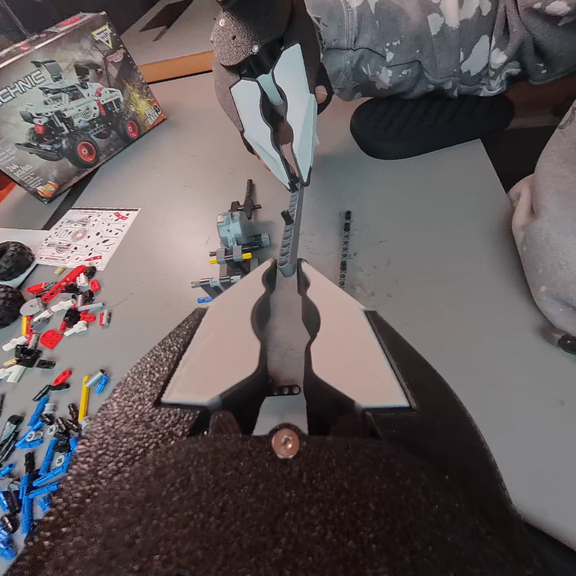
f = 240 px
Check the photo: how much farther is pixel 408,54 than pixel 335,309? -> Depth difference is 17.3 centimetres.
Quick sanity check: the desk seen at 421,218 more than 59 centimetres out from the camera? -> no
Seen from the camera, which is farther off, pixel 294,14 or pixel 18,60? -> Pixel 18,60, it's more distant.
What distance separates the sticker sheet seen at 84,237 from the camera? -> Roughly 33.9 centimetres from the viewpoint.
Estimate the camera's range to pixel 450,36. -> It's roughly 25.7 centimetres from the lens.
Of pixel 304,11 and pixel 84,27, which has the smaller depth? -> Pixel 304,11.
